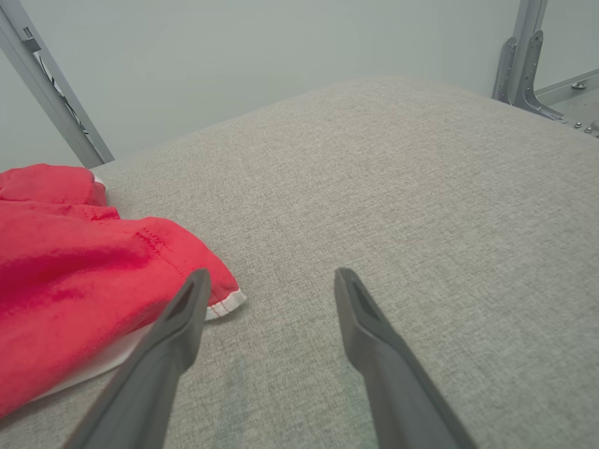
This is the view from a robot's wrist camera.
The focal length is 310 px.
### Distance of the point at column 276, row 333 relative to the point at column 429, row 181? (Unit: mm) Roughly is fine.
137 mm

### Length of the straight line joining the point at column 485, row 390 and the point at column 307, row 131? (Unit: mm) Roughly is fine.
234 mm

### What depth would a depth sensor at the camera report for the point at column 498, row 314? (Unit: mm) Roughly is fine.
134 mm

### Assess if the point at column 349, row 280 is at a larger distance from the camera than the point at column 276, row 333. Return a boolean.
false

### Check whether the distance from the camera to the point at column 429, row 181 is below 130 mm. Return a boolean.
false

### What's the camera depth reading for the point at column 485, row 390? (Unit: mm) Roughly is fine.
113 mm

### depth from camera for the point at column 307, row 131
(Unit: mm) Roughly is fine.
287 mm

